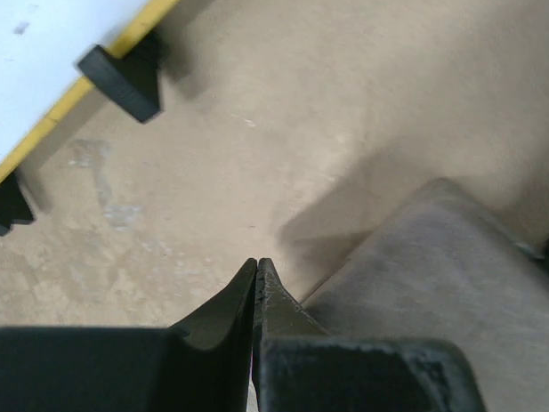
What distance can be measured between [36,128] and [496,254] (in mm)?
192

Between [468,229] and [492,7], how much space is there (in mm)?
67

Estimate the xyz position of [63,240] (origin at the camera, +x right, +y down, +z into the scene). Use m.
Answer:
(-0.143, 0.024, 0.234)

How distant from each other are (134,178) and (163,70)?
0.199 feet

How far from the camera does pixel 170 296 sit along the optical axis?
20.8cm

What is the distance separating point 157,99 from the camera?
0.14 meters

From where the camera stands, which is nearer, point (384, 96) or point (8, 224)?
point (384, 96)

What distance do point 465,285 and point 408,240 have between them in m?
0.02

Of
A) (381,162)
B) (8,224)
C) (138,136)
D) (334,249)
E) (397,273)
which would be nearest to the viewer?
(397,273)

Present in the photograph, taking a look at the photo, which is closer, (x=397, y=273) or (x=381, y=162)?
(x=397, y=273)

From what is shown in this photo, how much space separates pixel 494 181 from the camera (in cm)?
11.7

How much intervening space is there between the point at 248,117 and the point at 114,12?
0.198 ft

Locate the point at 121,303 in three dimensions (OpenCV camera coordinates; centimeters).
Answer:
(-10.3, 6.6, 23.2)

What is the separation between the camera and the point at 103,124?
183 millimetres

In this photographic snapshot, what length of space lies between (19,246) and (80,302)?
65mm

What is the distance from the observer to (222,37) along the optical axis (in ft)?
0.46

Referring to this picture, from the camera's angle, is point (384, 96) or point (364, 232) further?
point (364, 232)

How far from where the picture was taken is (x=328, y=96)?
0.13 meters

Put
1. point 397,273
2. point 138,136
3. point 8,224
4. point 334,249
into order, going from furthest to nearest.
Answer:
point 8,224 > point 138,136 > point 334,249 > point 397,273

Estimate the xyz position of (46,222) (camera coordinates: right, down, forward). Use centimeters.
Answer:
(-15.5, 1.1, 23.5)

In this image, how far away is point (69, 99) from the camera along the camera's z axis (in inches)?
5.82

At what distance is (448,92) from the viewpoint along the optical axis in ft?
0.37

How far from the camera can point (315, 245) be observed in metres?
0.15
